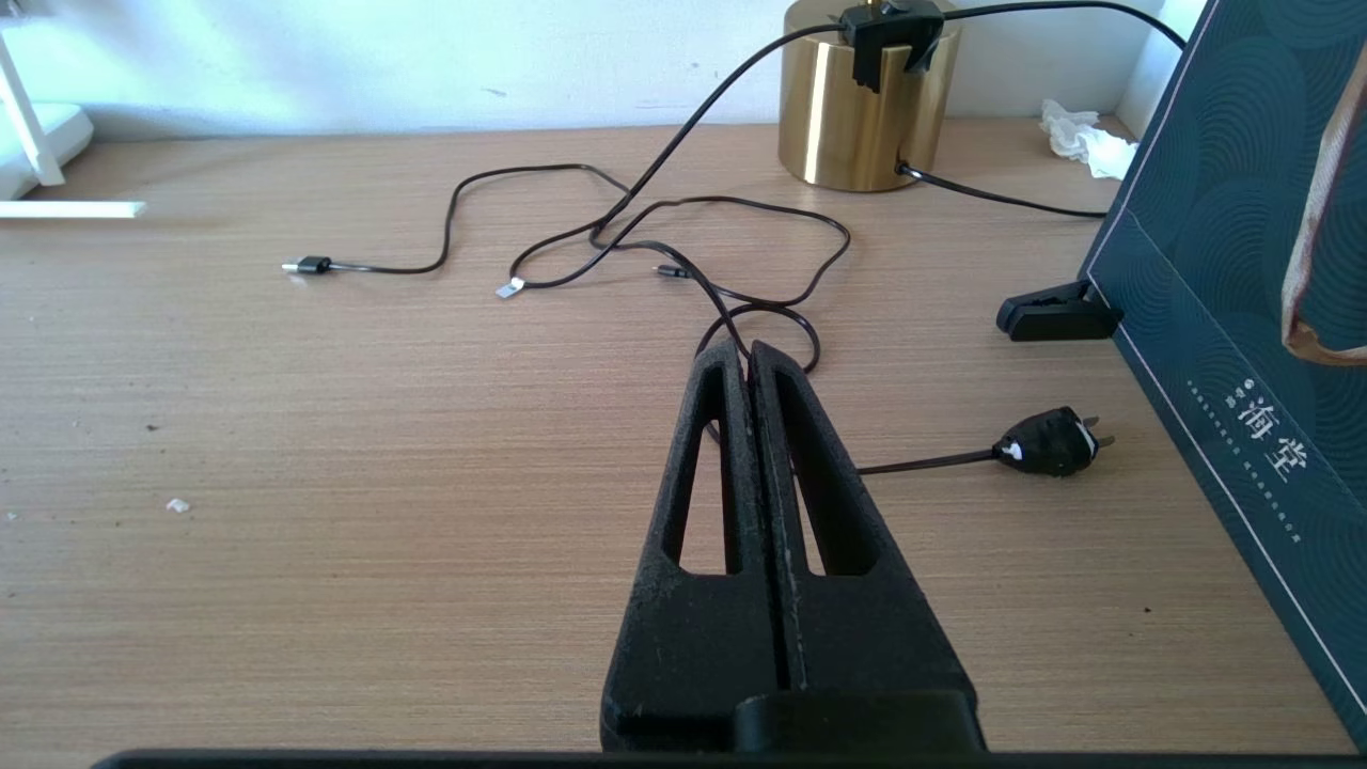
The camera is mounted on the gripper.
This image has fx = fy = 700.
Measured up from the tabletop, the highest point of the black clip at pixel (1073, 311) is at 2 centimeters.
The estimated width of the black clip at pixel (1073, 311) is 3 centimeters.
